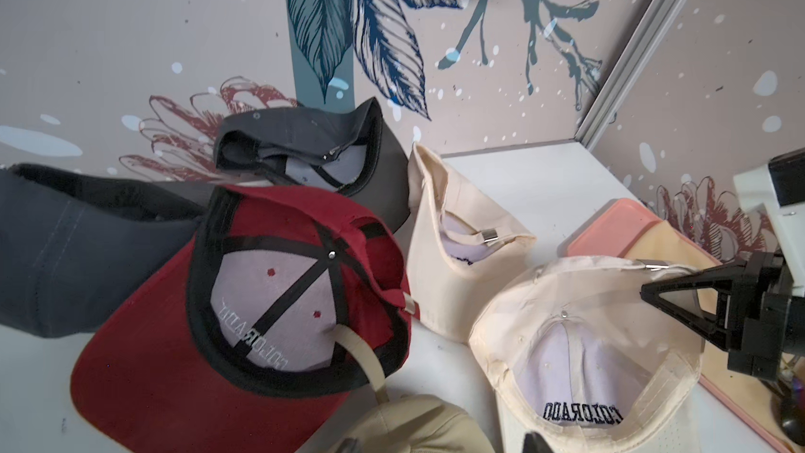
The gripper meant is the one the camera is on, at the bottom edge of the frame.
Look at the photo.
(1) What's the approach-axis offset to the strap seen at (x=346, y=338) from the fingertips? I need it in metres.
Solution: 0.188 metres.
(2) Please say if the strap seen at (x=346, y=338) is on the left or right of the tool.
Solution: Left.
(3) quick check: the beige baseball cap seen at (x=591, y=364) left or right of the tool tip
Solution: Right.
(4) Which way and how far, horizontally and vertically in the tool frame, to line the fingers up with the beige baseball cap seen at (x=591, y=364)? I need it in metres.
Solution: Right by 0.177 metres and down by 0.174 metres.
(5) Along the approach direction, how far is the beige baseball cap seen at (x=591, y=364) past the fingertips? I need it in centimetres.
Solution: 22.0 centimetres.
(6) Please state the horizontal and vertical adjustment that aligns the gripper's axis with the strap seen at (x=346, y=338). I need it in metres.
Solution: Left by 0.089 metres and down by 0.113 metres.
